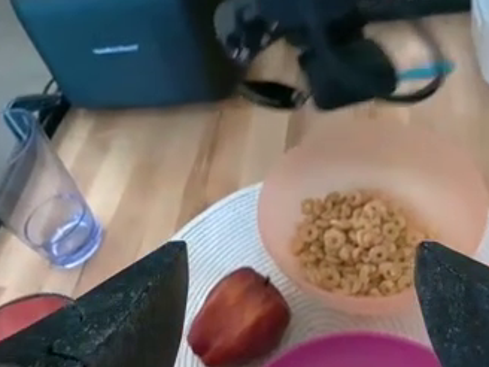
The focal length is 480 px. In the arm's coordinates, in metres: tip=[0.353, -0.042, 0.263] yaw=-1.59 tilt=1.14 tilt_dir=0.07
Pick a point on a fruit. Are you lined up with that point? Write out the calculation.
Fruit: pixel (236, 318)
Where the gripper would land if lowered straight down: below the image
Offset right in the image ≈ -0.070 m
Offset up in the image ≈ 0.104 m
Image right, in the arm's axes = (cos(yaw), sin(yaw)) = (cos(-1.59), sin(-1.59)) = (-0.019, -1.000)
Image up, in the arm's axes = (-sin(yaw), cos(yaw)) = (1.000, -0.019)
Move = offset right × image right + offset up × image up = -0.070 × (-0.019, -1.000) + 0.104 × (1.000, -0.019) = (0.105, 0.068) m
Goal = tip + move = (0.353, -0.042) + (0.105, 0.068) = (0.458, 0.026) m
Distance to move = √(0.105² + 0.068²) = 0.125 m
Lined up (within 0.02 m)? 0.125 ≥ 0.02, so no
